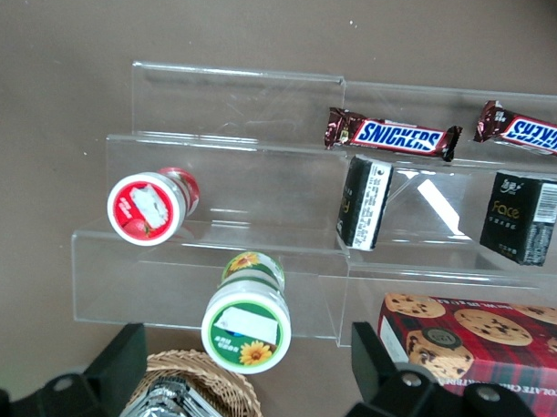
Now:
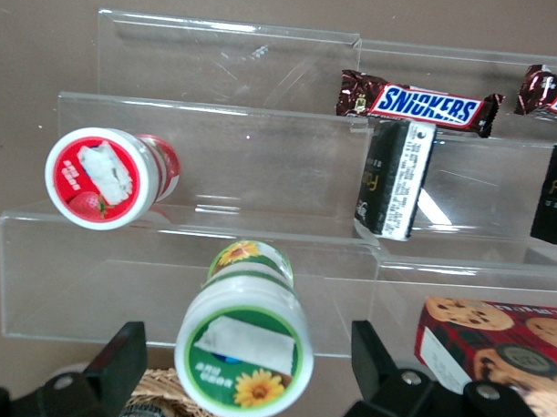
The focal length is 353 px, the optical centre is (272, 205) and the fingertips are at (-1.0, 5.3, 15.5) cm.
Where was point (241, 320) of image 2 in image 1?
[243, 309]
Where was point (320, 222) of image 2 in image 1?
[308, 234]
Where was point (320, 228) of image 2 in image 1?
[308, 239]
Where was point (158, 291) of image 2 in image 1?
[186, 288]
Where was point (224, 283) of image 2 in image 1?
[233, 285]
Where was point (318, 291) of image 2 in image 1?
[305, 288]
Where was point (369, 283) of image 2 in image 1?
[344, 279]
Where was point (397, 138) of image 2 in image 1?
[363, 175]
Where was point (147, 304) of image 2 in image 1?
[178, 298]
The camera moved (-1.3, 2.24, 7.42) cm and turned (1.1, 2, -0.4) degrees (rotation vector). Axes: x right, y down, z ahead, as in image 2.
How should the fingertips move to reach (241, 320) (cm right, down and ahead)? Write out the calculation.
In image 1: (243, 309)
Lens distortion: small
Without the rotation = (243, 309) rotated by (-1.1, -2, 0.4) degrees = (230, 317)
Shift in x = 230 − 241 = -11 px
Pixels from centre = 230 − 272 = -42 px
Depth = (focal length × move right − pixels from centre × move ahead) ÷ shift = (353 × (-1.3) − (-42) × 7.42) ÷ (-11) = (-458.9 − (-311.64)) ÷ (-11) = -147.26 ÷ (-11) = 13.4 cm
Right of the camera = (x − centre x) × depth ÷ focal length = (241 − 272) × 13.4 ÷ 353 = -1.2 cm
Down from the camera = (y − centre y) × depth ÷ focal length = (320 − 205) × 13.4 ÷ 353 = 4.4 cm
Offset = (right, down, depth) − fingertips = (-1.2, 4.4, 13.4) − (-1.0, 5.3, 15.5) = (-0.2, -0.9, -2.1) cm
Would closing now pinch that exact spot? maybe
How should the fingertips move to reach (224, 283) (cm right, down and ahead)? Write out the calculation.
In image 1: (233, 285)
Lens distortion: small
Without the rotation = (233, 285) rotated by (-1.1, -2, 0.4) degrees = (220, 292)
Shift in y = 292 − 283 = 9 px, too small to triangulate
Depth by eye ≈ 14.6 cm
Right of the camera = (x − centre x) × depth ÷ focal length = (224 − 272) × 14.6 ÷ 353 = -2.0 cm
Down from the camera = (y − centre y) × depth ÷ focal length = (283 − 205) × 14.6 ÷ 353 = 3.2 cm
Offset = (right, down, depth) − fingertips = (-2.0, 3.2, 14.6) − (-1.0, 5.3, 15.5) = (-1.0, -2.1, -0.9) cm
Would closing now pinch that exact spot? no
